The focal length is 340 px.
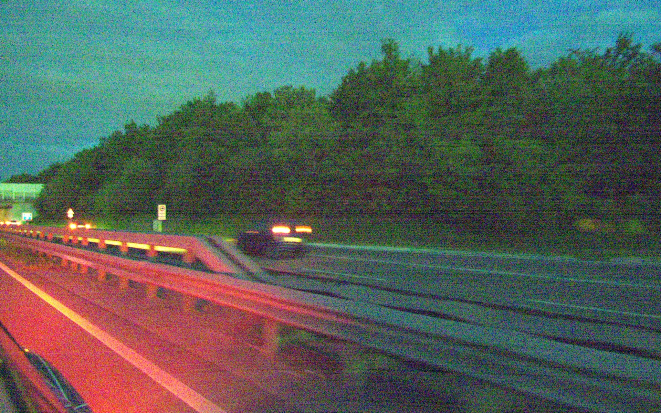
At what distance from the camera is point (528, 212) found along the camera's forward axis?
17.1m

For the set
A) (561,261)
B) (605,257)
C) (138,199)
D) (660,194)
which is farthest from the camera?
(138,199)

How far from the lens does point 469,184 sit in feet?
64.1

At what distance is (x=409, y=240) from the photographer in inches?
807

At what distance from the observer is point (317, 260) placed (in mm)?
12650

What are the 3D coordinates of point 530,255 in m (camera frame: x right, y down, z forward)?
(8.68, 2.06, 14.55)

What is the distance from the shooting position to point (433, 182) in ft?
67.7

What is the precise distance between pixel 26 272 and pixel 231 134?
27.4 m

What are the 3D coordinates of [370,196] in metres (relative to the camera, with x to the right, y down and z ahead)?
(3.14, -0.60, 24.10)

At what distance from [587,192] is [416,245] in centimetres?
1081

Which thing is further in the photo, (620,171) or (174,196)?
(174,196)

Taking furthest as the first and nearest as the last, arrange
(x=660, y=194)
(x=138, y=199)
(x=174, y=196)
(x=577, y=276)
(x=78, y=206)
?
(x=78, y=206) → (x=138, y=199) → (x=174, y=196) → (x=660, y=194) → (x=577, y=276)

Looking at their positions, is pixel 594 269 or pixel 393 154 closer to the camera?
pixel 594 269

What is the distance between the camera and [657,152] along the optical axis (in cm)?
1807

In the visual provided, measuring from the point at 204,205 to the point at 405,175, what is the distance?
22051 millimetres

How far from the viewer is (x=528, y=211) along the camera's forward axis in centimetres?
1698

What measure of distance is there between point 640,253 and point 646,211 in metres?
2.20

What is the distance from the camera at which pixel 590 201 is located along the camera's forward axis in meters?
17.7

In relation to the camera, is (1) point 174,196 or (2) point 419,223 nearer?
(2) point 419,223

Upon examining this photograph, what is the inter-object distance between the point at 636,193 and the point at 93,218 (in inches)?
2819

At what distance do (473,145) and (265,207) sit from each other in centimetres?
1851

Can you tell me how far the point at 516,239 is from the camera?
1804 cm

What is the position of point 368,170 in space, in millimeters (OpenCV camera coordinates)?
(3018, -2364, 24260)
